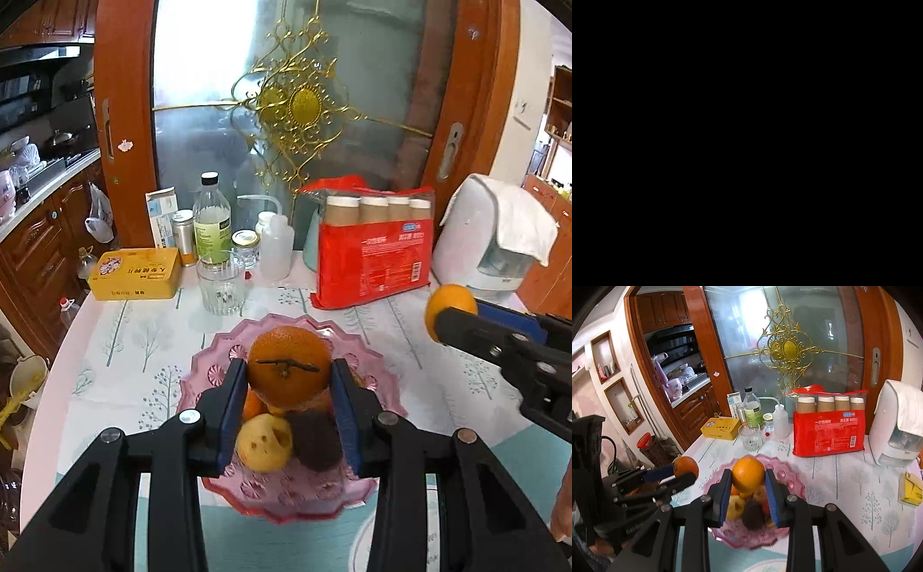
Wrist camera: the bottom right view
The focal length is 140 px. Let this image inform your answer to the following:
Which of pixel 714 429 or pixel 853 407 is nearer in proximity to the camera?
pixel 853 407

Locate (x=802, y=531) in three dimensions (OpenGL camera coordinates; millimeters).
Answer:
(27, -47, -51)

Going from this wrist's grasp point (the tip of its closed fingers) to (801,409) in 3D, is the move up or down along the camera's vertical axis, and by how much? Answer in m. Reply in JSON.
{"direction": "up", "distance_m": 0.120}

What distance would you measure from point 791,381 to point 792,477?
38.5 cm

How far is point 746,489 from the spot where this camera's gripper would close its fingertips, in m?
0.019

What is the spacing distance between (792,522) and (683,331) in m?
2.148

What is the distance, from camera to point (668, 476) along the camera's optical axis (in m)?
0.160

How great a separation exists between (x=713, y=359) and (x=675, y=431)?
0.937 meters

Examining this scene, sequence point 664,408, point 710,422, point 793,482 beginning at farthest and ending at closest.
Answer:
point 664,408 → point 710,422 → point 793,482

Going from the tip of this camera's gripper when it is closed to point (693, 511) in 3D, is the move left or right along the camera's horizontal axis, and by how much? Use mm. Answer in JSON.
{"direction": "left", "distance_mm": 32}

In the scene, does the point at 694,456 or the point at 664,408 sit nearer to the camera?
the point at 694,456

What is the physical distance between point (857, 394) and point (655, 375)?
53.71 inches

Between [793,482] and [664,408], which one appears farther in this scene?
[664,408]

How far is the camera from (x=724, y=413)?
77.7 cm

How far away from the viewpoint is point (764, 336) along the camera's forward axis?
0.422 m

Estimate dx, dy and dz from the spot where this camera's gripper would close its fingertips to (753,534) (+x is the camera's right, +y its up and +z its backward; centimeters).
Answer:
(1.3, -19.9, -13.8)

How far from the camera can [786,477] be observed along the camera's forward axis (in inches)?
13.86

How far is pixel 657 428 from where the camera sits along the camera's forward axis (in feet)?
4.225

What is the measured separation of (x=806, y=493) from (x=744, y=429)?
356 mm

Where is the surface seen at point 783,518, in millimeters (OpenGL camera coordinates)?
(20, -47, -66)

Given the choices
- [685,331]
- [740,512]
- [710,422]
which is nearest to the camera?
[740,512]

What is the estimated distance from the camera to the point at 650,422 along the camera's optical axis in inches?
46.77

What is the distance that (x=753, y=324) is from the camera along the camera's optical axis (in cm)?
39.9

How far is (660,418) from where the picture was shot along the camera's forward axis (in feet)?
3.917

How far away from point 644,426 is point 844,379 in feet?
5.905

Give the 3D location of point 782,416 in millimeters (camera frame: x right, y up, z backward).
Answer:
(127, 79, -484)

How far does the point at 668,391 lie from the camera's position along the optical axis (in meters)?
1.137
